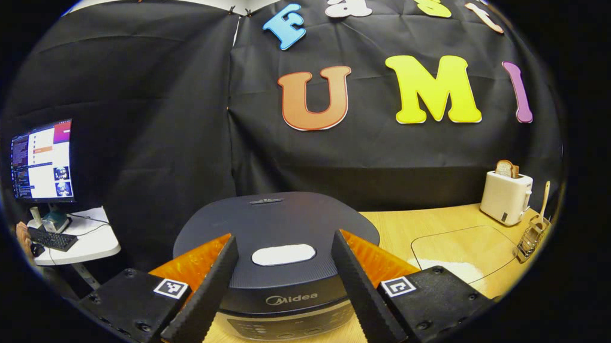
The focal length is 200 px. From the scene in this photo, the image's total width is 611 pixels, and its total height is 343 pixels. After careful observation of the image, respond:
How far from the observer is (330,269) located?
0.131 meters

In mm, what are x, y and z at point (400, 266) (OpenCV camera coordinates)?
(62, 69, 96)

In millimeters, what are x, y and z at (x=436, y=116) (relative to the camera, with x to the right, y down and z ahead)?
(431, -193, 483)

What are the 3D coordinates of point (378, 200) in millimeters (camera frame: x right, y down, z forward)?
(261, 120, 640)

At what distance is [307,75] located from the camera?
69.2cm

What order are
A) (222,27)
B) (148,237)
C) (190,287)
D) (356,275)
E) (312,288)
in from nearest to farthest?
(190,287) → (356,275) → (312,288) → (148,237) → (222,27)

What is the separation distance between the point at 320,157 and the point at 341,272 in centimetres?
57.1

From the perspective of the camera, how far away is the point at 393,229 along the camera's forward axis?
0.476 metres

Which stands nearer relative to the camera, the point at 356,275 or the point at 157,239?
the point at 356,275

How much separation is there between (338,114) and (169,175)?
740 mm

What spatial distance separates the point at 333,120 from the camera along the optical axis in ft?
2.143

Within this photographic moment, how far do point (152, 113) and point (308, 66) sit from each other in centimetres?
70.4

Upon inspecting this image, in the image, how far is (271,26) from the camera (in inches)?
28.23

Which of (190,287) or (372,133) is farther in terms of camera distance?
(372,133)

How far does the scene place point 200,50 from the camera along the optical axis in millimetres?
658

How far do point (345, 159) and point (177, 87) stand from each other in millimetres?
797

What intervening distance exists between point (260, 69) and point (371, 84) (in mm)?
538

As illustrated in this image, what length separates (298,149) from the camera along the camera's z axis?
0.704 m

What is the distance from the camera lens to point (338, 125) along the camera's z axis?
2.120 ft

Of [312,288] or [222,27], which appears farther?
[222,27]

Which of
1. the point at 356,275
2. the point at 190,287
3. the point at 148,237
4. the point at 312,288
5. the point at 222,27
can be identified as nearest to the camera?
the point at 190,287

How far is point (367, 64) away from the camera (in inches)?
22.38

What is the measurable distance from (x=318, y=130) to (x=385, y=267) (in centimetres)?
62.9
